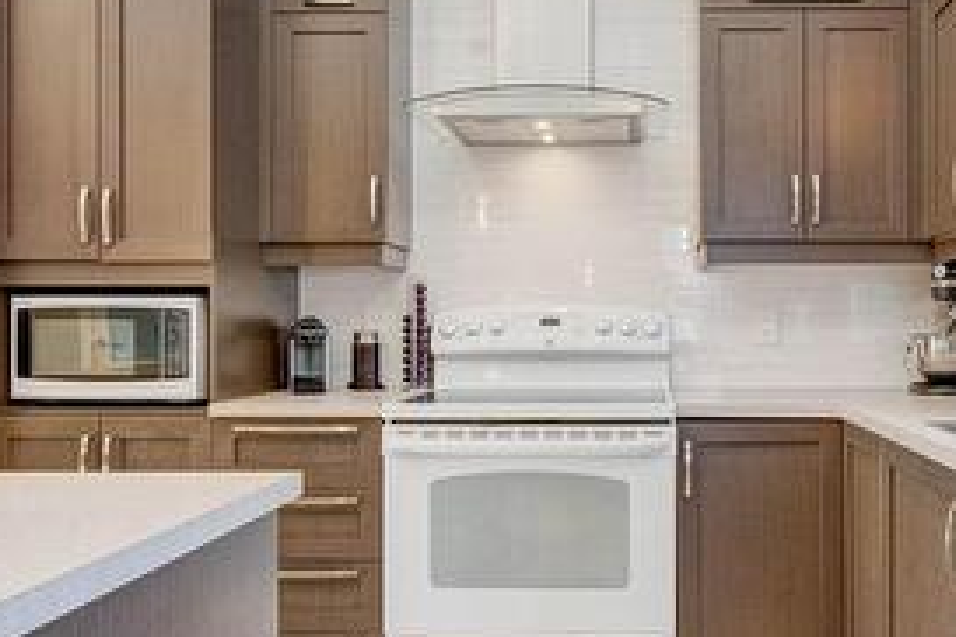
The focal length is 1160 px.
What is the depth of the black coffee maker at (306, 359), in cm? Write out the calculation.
Endpoints: (308, 314), (306, 394)
True size ~ 23.6 cm
Size in pixels = sqrt((308 - 306)**2 + (394 - 314)**2) = 80 px
Depth = focal length * true size / size in pixels = 1160 * 23.6 / 80 = 342.2 cm
